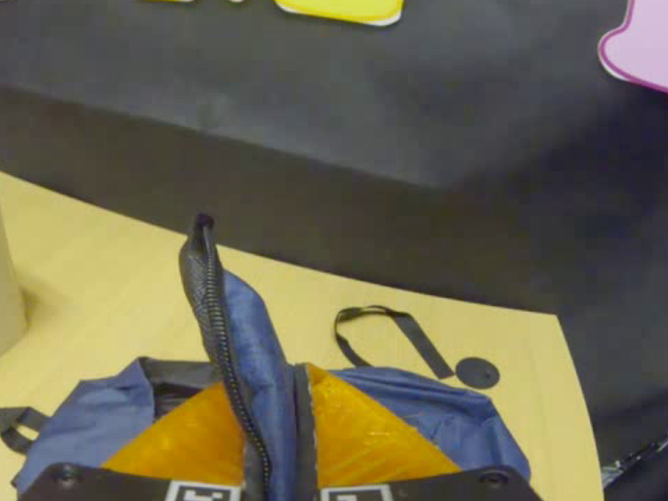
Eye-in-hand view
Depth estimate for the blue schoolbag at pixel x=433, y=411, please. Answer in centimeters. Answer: The blue schoolbag at pixel x=433, y=411 sits about 35.2 cm away.
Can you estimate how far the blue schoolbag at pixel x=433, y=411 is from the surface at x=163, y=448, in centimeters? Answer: It comes to 30.3 cm.
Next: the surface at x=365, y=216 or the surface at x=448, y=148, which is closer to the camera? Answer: Pretty sure it's the surface at x=448, y=148.
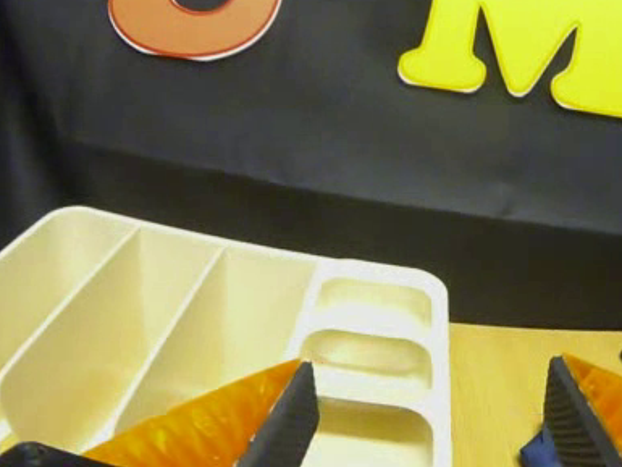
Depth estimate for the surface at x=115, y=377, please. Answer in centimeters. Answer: The surface at x=115, y=377 sits about 39.8 cm away.
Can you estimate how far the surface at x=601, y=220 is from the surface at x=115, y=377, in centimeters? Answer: It comes to 59.5 cm.
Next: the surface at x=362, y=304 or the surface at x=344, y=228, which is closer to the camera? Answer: Pretty sure it's the surface at x=362, y=304.
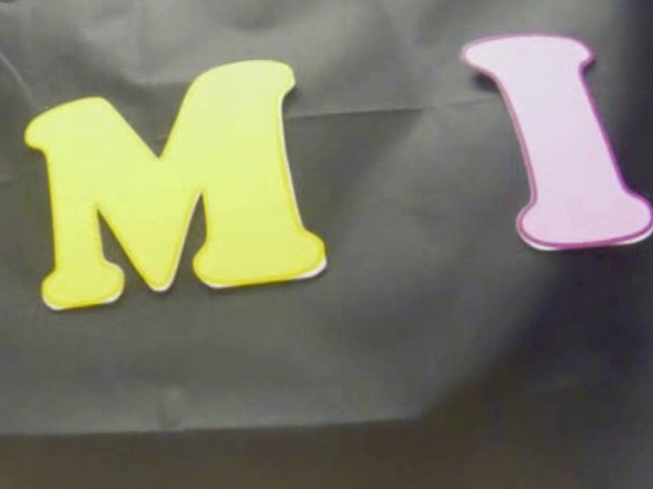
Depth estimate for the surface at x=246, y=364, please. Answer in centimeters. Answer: The surface at x=246, y=364 sits about 54.9 cm away.
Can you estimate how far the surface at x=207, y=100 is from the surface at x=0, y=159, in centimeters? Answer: It comes to 30.0 cm.
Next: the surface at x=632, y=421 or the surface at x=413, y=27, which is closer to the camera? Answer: Pretty sure it's the surface at x=632, y=421.
